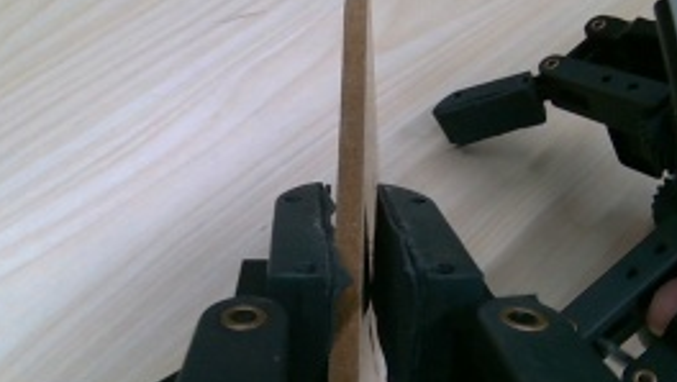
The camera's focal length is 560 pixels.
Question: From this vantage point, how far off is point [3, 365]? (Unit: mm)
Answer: 185mm

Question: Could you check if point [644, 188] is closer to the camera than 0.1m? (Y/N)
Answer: N

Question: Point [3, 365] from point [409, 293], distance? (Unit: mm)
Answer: 170mm

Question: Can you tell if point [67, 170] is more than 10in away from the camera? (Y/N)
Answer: N

